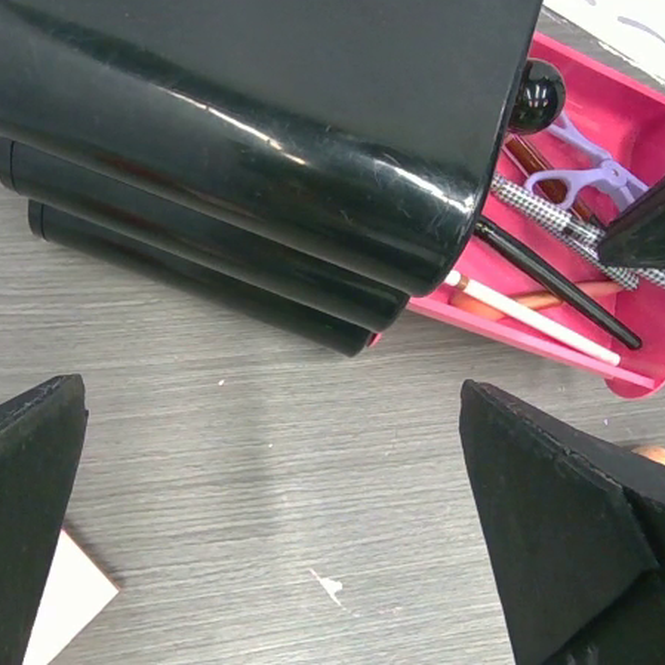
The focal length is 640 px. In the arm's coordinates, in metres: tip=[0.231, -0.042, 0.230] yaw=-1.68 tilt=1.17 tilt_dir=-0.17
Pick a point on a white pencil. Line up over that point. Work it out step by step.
White pencil: pixel (496, 301)
Going straight down, the gripper lands at: (225, 460)
Error right in the image ≈ 0.129 m
Error up in the image ≈ 0.071 m
Image right, in the arm's axes = (cos(yaw), sin(yaw)) = (cos(-1.68), sin(-1.68)) = (-0.109, -0.994)
Image up, in the arm's axes = (-sin(yaw), cos(yaw)) = (0.994, -0.109)
Move = error right × image right + error up × image up = 0.129 × (-0.109, -0.994) + 0.071 × (0.994, -0.109) = (0.057, -0.136) m
New position = tip + move = (0.231, -0.042) + (0.057, -0.136) = (0.288, -0.178) m
Distance to move = √(0.057² + (-0.136)²) = 0.147 m
Lined up to begin with (within 0.02 m)? 0.147 ≥ 0.02, so no
